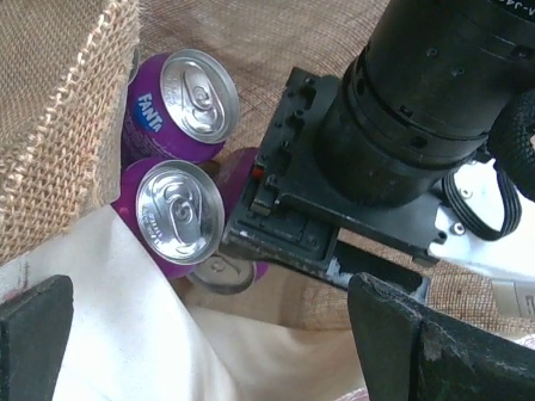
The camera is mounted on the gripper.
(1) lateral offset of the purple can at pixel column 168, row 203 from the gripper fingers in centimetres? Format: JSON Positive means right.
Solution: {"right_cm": -2}
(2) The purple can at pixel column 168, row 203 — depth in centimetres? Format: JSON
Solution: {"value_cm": 23}
